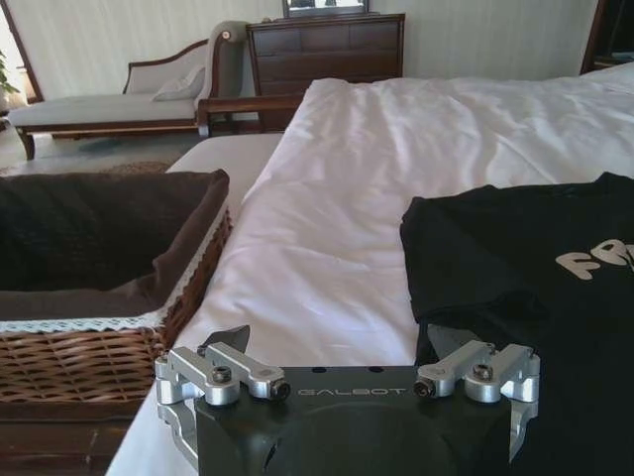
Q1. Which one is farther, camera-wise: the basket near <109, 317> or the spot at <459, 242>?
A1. the spot at <459, 242>

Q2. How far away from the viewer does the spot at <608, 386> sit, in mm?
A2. about 273 millimetres

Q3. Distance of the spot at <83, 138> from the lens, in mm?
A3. about 3326 millimetres

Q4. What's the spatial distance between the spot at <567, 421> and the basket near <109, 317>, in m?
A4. about 0.361 metres

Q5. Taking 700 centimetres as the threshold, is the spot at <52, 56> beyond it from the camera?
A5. no

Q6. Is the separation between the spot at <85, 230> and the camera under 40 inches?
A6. yes

